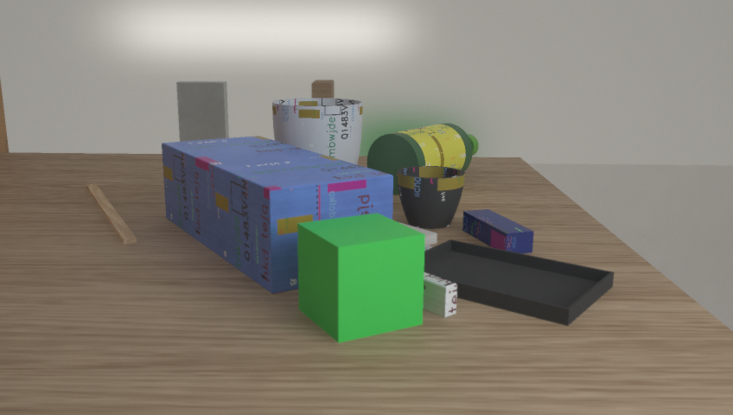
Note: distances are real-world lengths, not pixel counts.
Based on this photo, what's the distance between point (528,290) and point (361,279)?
about 144 mm
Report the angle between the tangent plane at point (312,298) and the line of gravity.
about 0°
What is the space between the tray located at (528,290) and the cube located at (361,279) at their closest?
about 29 mm
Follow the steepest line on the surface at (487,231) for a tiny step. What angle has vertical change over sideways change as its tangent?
about 90°
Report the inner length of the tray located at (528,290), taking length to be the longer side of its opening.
about 131 mm
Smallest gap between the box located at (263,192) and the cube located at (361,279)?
about 33 mm
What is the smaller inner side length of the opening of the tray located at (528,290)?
about 85 mm
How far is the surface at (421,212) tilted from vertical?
about 18°
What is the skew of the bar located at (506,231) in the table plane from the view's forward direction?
about 19°
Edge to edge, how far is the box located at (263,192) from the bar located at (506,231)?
about 104 mm
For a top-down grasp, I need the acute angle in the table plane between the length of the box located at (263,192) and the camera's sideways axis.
about 57°
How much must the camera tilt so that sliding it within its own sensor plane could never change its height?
about 76°
